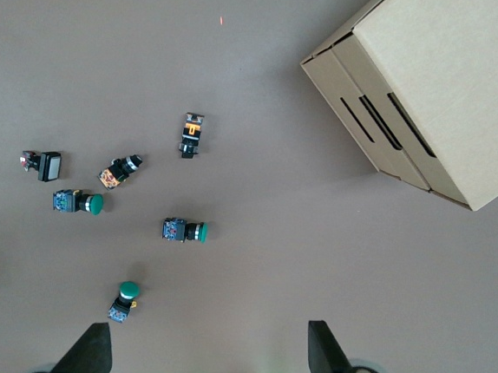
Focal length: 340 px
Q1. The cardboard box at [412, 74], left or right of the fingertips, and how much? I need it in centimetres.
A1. 19.2 centimetres right to line up with the cardboard box at [412, 74].

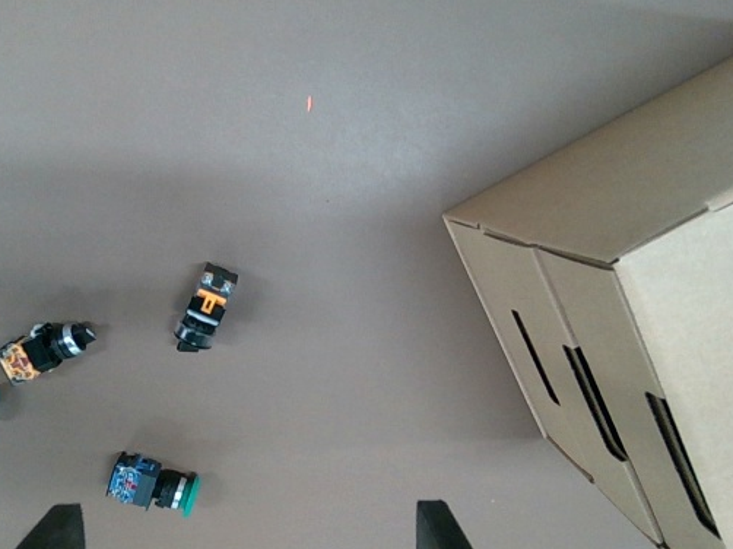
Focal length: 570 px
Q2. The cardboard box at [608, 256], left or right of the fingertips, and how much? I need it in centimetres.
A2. 15.4 centimetres right to line up with the cardboard box at [608, 256].

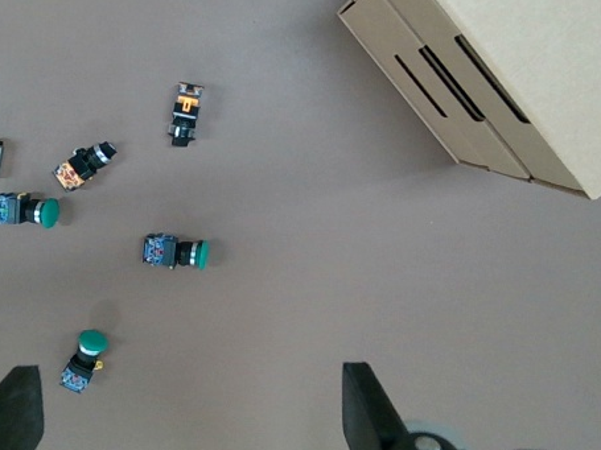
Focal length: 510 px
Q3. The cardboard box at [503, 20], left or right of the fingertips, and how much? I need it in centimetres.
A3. 21.6 centimetres right to line up with the cardboard box at [503, 20].

